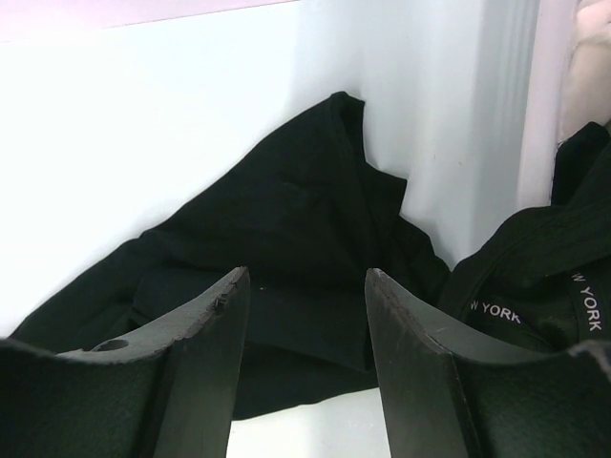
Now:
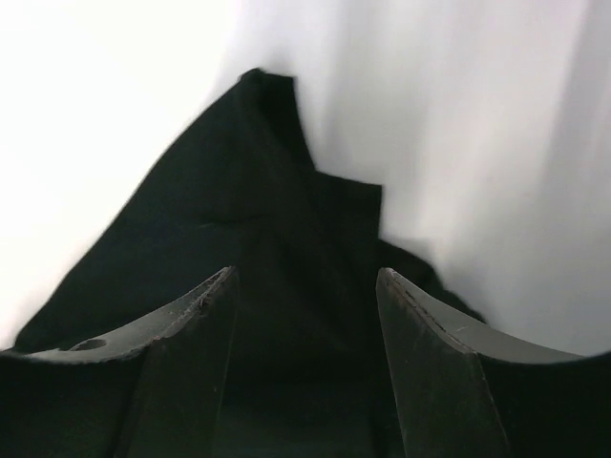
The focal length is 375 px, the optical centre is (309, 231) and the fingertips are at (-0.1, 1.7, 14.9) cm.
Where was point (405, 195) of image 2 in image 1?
[415, 186]
